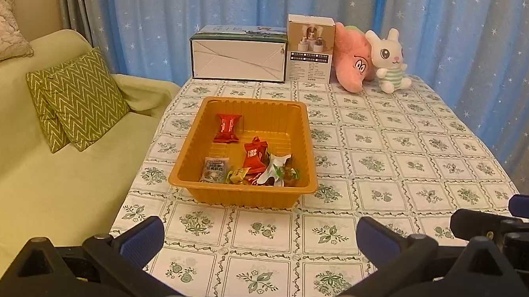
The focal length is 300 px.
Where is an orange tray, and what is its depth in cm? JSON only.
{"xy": [280, 123], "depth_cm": 62.0}
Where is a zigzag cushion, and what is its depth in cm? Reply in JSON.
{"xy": [87, 102], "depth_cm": 111.8}
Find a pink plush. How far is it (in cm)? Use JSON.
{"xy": [352, 49], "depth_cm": 79.9}
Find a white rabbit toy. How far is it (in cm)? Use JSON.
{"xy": [387, 54], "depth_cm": 75.9}
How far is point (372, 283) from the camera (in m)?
0.067
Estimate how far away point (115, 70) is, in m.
1.416
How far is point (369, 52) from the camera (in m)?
0.796
